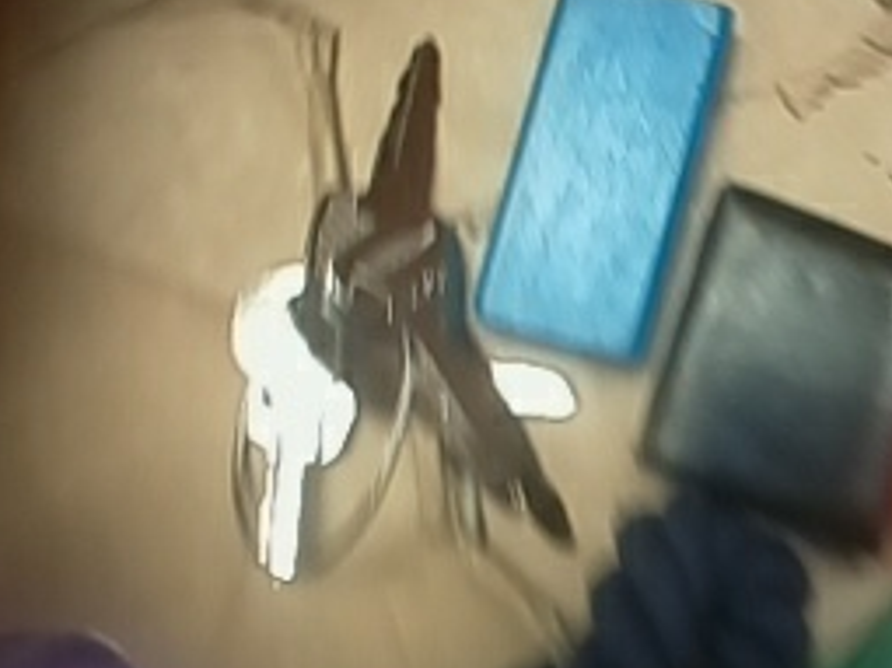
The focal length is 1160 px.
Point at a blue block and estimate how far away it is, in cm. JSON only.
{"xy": [620, 103], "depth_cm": 18.6}
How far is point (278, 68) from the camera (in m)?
0.199
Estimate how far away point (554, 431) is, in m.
0.189
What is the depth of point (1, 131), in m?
0.200
